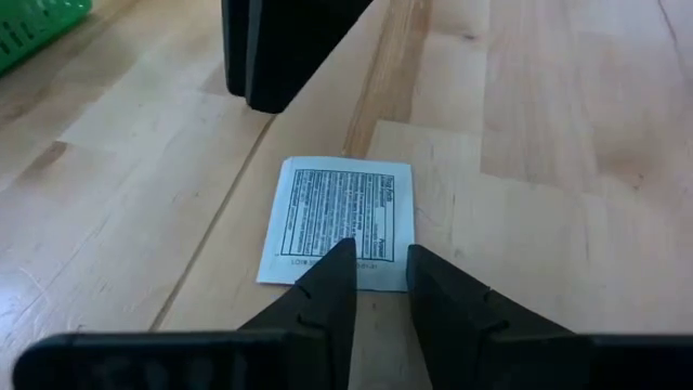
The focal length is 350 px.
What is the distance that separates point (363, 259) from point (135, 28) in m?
0.191

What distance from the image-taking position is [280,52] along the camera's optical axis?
0.323ft

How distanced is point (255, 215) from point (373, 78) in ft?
0.288

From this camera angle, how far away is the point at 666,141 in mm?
140

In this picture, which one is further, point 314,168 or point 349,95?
point 349,95

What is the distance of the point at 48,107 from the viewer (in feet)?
0.529

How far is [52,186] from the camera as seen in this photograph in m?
0.134

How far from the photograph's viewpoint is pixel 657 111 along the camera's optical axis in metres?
0.150

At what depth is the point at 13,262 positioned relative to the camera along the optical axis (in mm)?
116

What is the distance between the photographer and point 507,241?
116 mm

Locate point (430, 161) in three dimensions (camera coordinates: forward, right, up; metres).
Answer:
(0.137, 0.031, 0.014)

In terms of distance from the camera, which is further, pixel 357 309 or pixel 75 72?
pixel 75 72

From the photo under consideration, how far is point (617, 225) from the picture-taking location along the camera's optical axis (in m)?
0.118

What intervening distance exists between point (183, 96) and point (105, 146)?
0.040m

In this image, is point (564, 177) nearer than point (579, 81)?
Yes

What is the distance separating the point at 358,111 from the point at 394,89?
2.2 centimetres

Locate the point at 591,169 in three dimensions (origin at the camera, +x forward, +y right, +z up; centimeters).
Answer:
(13.2, 9.2, 1.1)

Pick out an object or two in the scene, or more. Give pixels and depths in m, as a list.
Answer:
- small white packet (341, 211): 0.124 m
